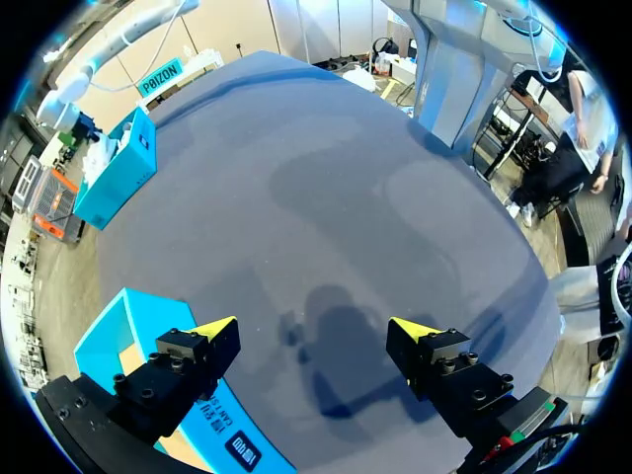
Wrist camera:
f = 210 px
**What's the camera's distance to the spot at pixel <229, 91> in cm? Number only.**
56.9

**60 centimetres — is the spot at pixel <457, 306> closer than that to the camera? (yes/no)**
Yes.

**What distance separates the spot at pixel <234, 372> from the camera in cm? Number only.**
26.4

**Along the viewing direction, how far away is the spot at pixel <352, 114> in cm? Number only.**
43.8

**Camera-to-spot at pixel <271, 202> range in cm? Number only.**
36.4

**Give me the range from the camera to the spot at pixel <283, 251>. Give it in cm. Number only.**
32.9

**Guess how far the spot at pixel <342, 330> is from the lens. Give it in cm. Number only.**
27.8

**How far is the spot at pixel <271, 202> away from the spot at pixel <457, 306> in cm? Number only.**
36.6

